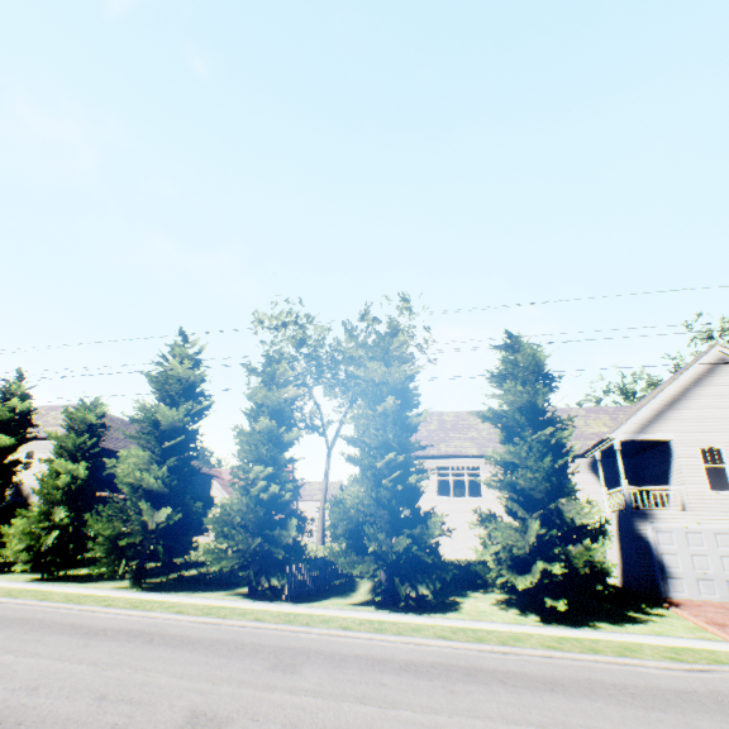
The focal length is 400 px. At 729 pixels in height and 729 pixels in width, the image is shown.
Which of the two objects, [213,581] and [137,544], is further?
[213,581]

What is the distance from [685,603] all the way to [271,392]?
18922mm

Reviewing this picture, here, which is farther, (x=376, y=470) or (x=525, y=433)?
(x=376, y=470)

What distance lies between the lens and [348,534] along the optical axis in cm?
1545

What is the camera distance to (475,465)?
25337mm

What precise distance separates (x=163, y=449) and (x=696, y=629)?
21.6 metres

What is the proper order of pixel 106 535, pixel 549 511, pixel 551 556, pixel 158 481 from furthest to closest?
1. pixel 158 481
2. pixel 106 535
3. pixel 549 511
4. pixel 551 556

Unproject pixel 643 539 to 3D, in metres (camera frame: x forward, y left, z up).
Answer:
(17.85, -12.28, -7.83)

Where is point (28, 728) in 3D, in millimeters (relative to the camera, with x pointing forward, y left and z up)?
(5036, 4421, -4806)

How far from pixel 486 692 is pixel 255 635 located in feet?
19.9

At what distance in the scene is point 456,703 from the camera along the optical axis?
6.53 m

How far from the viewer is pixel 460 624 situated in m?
12.1

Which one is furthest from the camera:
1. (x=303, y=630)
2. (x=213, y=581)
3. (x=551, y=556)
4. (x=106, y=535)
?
(x=213, y=581)

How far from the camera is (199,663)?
25.7 feet

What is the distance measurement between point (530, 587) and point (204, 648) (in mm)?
10286

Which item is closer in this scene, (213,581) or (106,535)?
(106,535)

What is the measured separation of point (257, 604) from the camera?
45.8 ft

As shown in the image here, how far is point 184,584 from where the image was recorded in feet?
61.3

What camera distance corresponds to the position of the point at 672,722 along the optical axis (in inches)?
244

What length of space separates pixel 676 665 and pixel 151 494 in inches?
739

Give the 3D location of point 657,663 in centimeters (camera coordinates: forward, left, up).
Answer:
(904, -661, -681)

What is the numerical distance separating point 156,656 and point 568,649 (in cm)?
953

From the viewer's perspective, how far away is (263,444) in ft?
58.2
